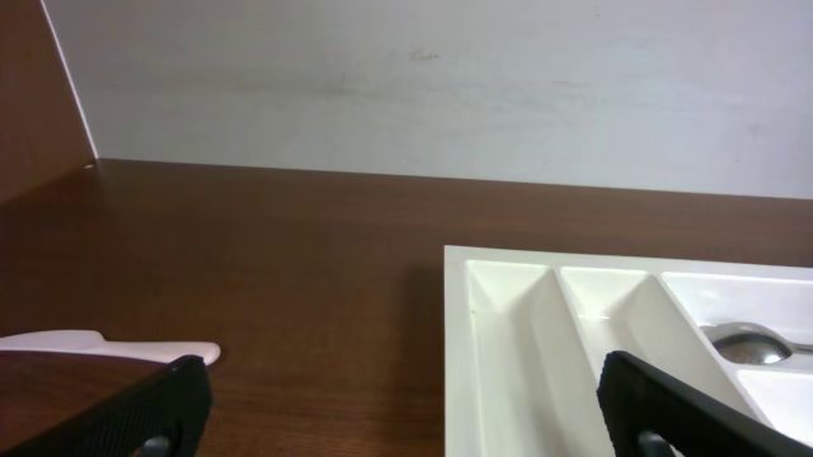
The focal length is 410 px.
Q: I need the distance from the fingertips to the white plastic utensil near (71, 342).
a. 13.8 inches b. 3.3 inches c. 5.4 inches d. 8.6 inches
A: a.
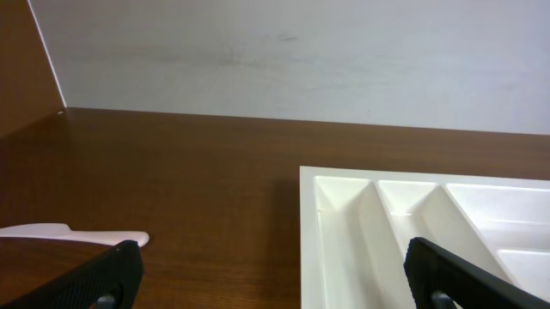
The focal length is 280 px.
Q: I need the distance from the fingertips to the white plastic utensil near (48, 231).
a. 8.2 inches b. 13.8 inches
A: b.
